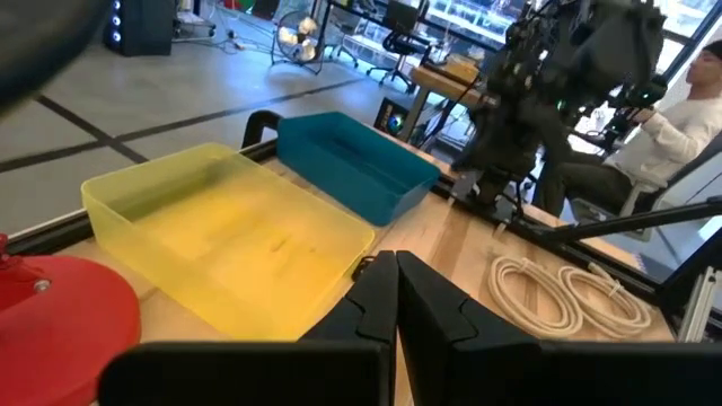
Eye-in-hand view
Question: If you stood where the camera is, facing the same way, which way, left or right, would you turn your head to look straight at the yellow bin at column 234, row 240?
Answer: left

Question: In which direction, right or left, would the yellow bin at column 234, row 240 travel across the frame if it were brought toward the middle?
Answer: right

